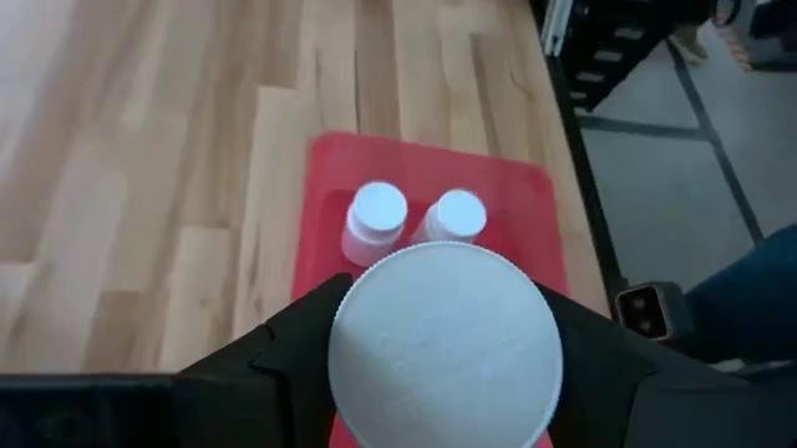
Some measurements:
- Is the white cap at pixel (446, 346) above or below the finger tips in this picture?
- In the picture, the white cap at pixel (446, 346) is below the finger tips.
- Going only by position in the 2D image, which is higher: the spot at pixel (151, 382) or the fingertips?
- In the 2D image, the fingertips appear higher than the spot at pixel (151, 382).
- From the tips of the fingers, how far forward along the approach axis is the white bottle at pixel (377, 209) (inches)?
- Around 6.3 in forward.
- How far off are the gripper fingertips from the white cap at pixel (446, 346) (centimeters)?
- 3.1 cm.
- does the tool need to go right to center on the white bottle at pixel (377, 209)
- No
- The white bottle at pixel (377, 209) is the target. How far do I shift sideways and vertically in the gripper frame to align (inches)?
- Go 1.0 in left and 1.0 in down.
